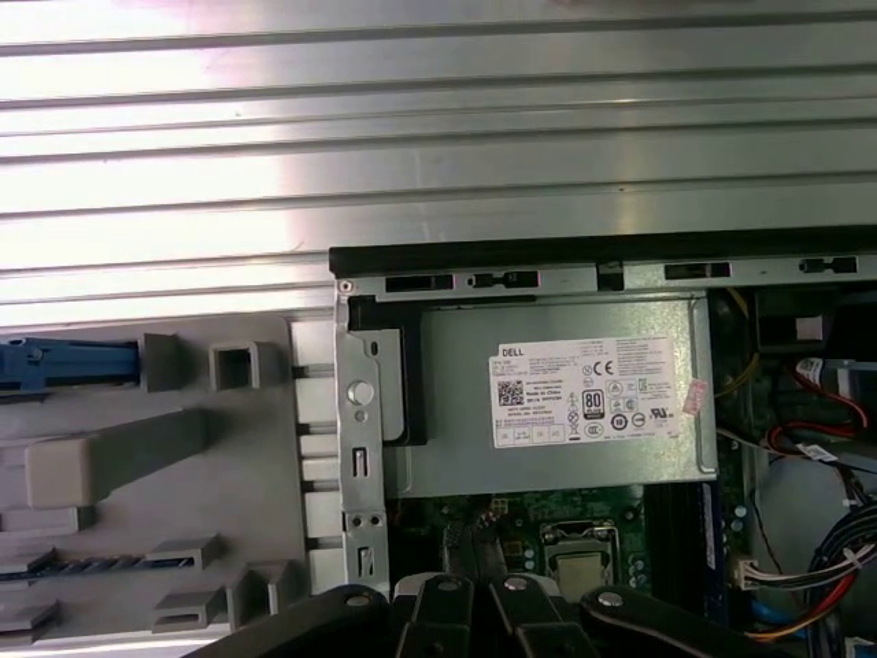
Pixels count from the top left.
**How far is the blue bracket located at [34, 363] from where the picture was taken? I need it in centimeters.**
24.8

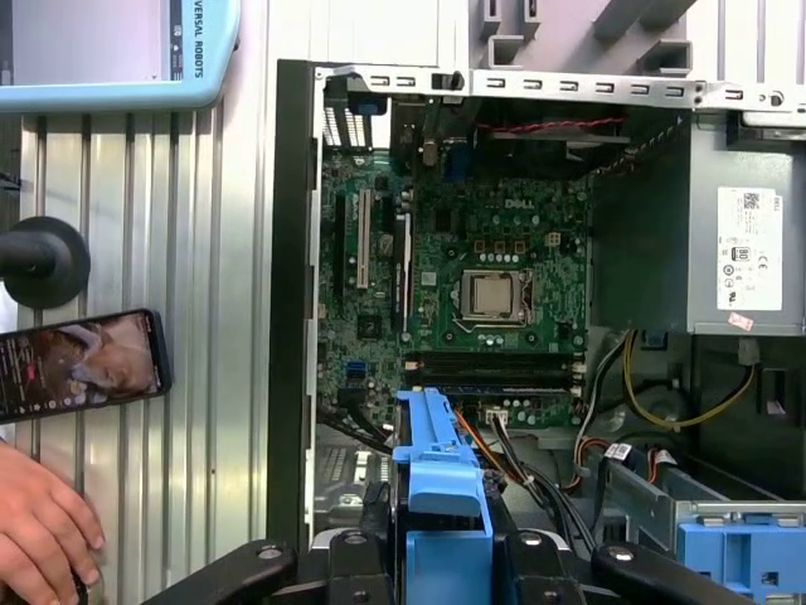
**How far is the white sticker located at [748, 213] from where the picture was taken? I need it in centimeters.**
31.3

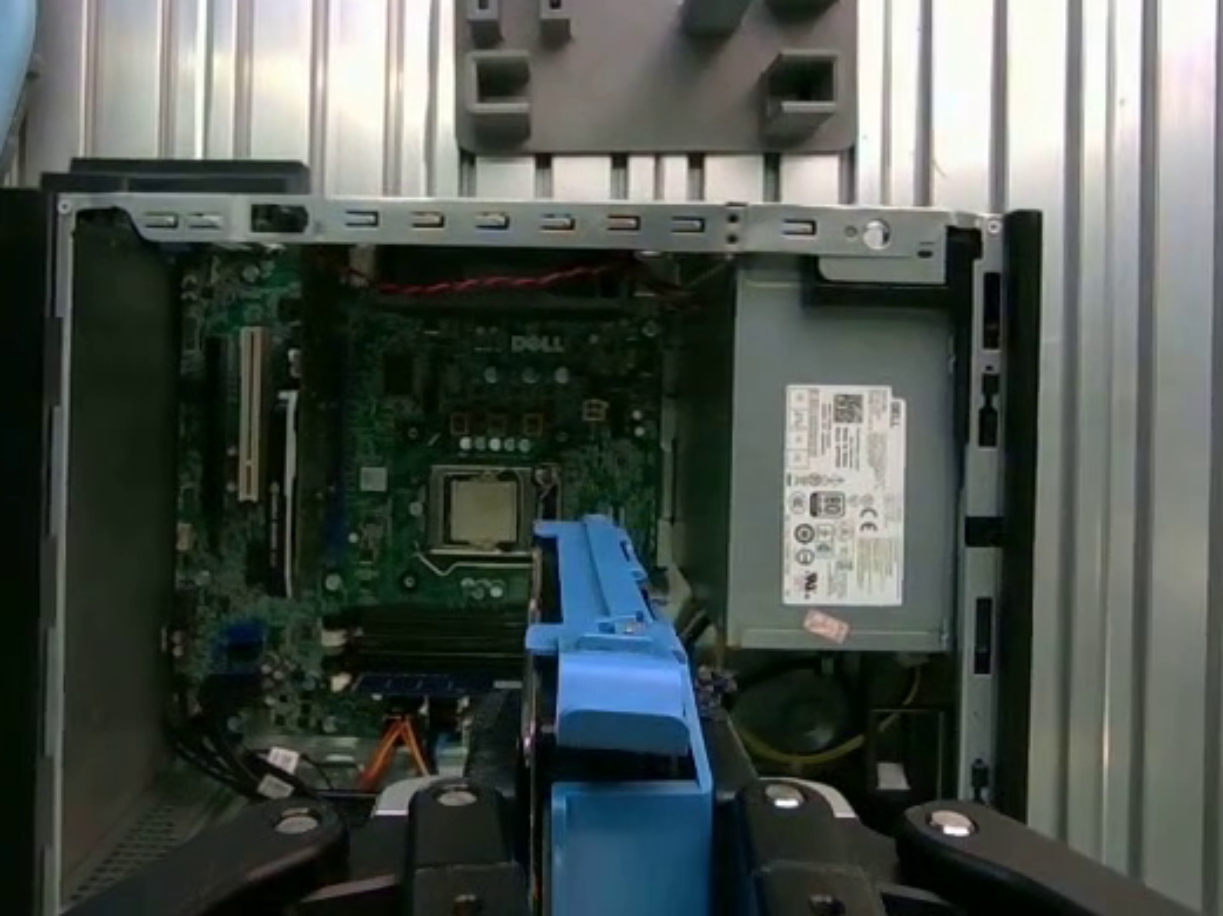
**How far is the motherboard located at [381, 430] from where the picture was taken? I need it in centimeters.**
46.8

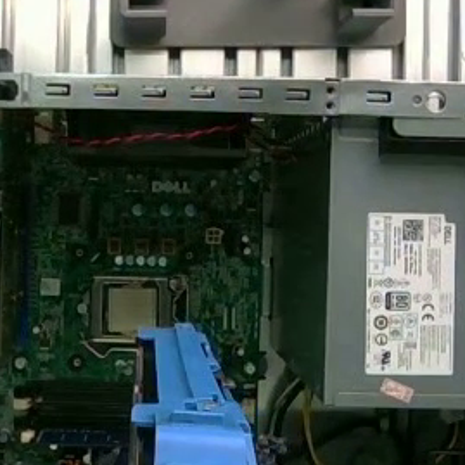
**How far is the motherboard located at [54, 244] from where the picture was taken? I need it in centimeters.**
46.8

